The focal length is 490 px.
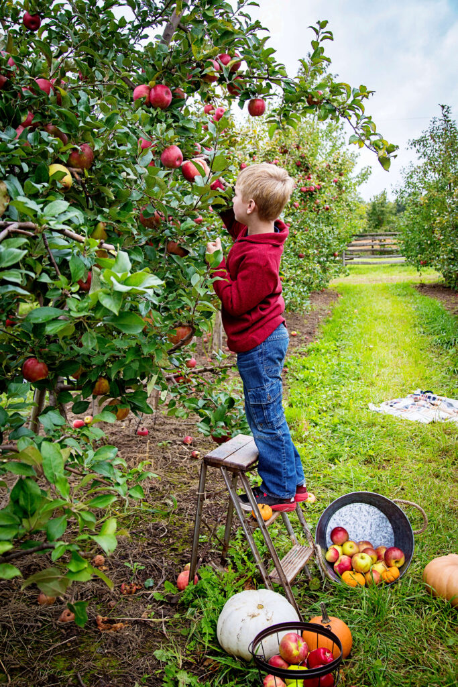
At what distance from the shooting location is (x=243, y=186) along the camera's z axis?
79.4 inches

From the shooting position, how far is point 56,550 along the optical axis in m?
0.87

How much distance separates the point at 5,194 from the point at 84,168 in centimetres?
32

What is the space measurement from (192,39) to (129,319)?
136cm

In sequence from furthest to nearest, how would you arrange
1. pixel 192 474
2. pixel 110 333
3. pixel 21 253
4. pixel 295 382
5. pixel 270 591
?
1. pixel 295 382
2. pixel 192 474
3. pixel 270 591
4. pixel 110 333
5. pixel 21 253

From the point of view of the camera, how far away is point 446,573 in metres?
2.05

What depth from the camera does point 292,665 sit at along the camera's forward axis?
160 centimetres

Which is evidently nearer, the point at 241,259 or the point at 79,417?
the point at 241,259

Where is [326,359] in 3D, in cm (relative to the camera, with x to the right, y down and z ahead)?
(116, 20, 580)

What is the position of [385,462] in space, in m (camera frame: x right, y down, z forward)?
(1.09, 0.83, 3.38)

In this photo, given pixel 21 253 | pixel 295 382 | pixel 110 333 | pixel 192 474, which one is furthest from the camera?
pixel 295 382

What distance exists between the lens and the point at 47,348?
4.68ft

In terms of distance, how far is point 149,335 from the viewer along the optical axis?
1468mm

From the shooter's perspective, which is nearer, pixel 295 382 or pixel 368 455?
pixel 368 455

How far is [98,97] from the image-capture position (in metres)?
1.84

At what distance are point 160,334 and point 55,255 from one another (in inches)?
16.4

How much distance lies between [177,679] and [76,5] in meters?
2.69

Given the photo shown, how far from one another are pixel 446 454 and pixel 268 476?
1903 millimetres

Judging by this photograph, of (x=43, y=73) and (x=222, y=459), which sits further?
(x=222, y=459)

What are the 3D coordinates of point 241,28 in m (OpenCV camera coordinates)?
(0.06, -1.37, 2.12)

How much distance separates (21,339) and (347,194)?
529 inches

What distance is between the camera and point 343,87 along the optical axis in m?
2.12

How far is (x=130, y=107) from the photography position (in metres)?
1.92
